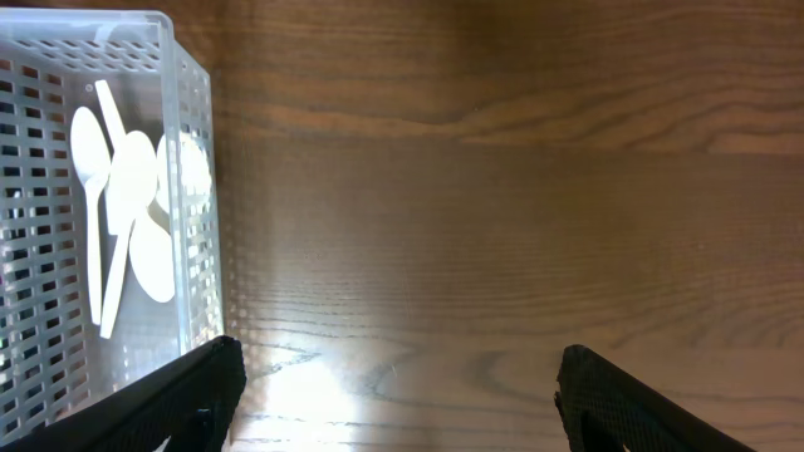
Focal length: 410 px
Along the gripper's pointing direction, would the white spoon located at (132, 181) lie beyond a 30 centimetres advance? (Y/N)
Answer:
N
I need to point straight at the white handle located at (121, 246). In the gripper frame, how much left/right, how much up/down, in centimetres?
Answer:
It's 21.7 centimetres left and 7.5 centimetres down in the gripper's frame.
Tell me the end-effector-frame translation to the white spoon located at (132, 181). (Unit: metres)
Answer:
Measured from the fingertips in the gripper frame, the white spoon located at (132, 181) lies 0.203 metres left, 0.027 metres down and 0.219 metres forward.
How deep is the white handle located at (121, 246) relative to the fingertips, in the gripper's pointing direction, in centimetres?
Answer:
Around 20.6 centimetres to go.
